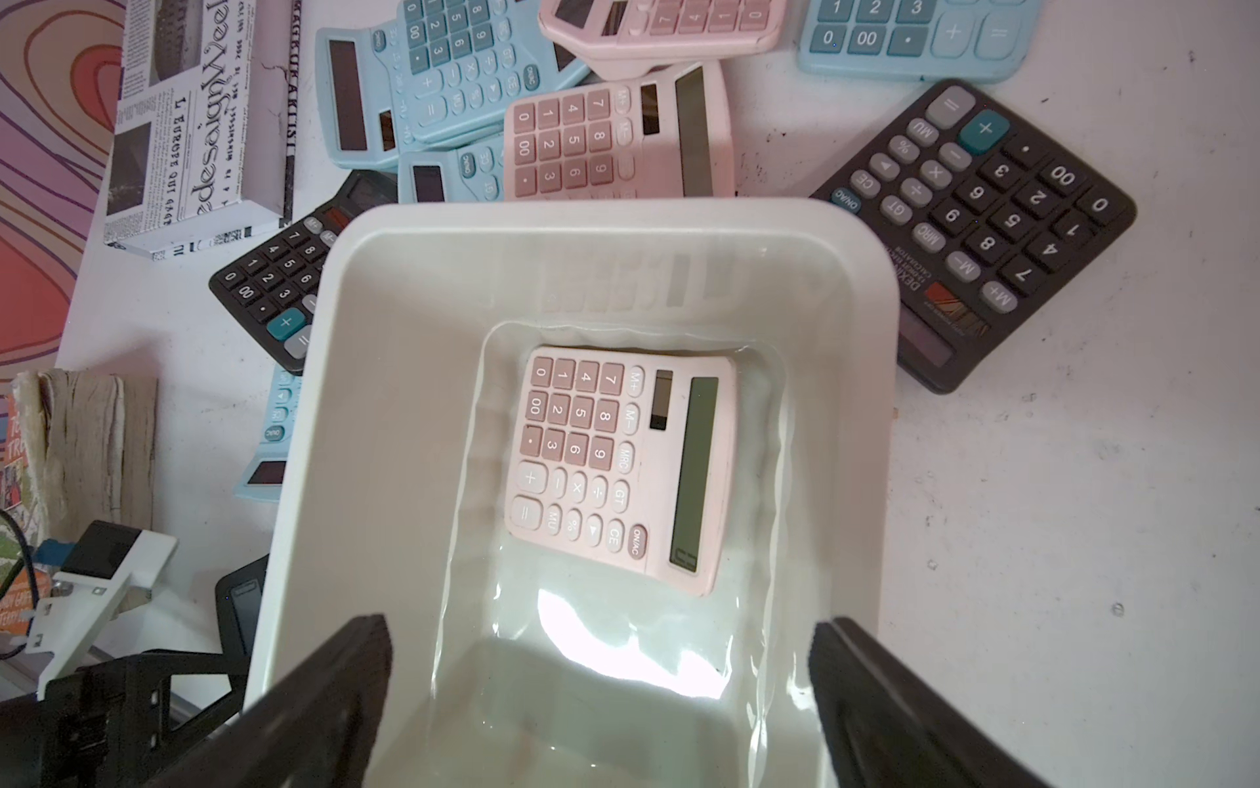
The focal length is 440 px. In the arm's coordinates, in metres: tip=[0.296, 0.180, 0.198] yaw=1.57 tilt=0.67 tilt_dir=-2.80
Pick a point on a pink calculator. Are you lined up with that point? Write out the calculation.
Pink calculator: at (632, 138)
Going straight down, the gripper lands at: (682, 542)
Offset right in the picture ~ -0.028 m
Offset up in the picture ~ 0.233 m
Picture right, in the arm's axes = (cos(yaw), sin(yaw)) = (cos(1.57), sin(1.57)) = (0.001, 1.000)
Picture up, in the arm's axes = (-sin(yaw), cos(yaw)) = (-1.000, 0.001)
Move = offset right * picture right + offset up * picture up = -0.028 * (0.001, 1.000) + 0.233 * (-1.000, 0.001) = (-0.233, -0.028) m
New position = tip + move = (0.296, 0.180) + (-0.233, -0.028) = (0.063, 0.152) m
Length of the move = sqrt((-0.233)**2 + (-0.028)**2) = 0.235 m
Lined up (within 0.02 m)? 0.235 >= 0.02, so no
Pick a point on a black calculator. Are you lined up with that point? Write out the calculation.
Black calculator: at (264, 288)
Going straight down, the gripper lands at: (682, 542)
Offset right in the picture ~ -0.292 m
Offset up in the picture ~ 0.155 m
Picture right, in the arm's axes = (cos(yaw), sin(yaw)) = (cos(1.57), sin(1.57)) = (0.001, 1.000)
Picture up, in the arm's axes = (-sin(yaw), cos(yaw)) = (-1.000, 0.001)
Move = offset right * picture right + offset up * picture up = -0.292 * (0.001, 1.000) + 0.155 * (-1.000, 0.001) = (-0.155, -0.292) m
New position = tip + move = (0.296, 0.180) + (-0.155, -0.292) = (0.141, -0.112) m
Length of the move = sqrt((-0.155)**2 + (-0.292)**2) = 0.331 m
Lined up (within 0.02 m)? 0.331 >= 0.02, so no
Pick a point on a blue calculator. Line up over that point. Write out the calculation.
Blue calculator: at (894, 39)
Going straight down, the gripper lands at: (682, 542)
Offset right in the picture ~ 0.129 m
Offset up in the picture ~ 0.270 m
Picture right, in the arm's axes = (cos(yaw), sin(yaw)) = (cos(1.57), sin(1.57)) = (0.001, 1.000)
Picture up, in the arm's axes = (-sin(yaw), cos(yaw)) = (-1.000, 0.001)
Move = offset right * picture right + offset up * picture up = 0.129 * (0.001, 1.000) + 0.270 * (-1.000, 0.001) = (-0.270, 0.129) m
New position = tip + move = (0.296, 0.180) + (-0.270, 0.129) = (0.026, 0.309) m
Length of the move = sqrt((-0.270)**2 + 0.129**2) = 0.299 m
Lined up before the move (within 0.02 m)? 0.299 >= 0.02, so no
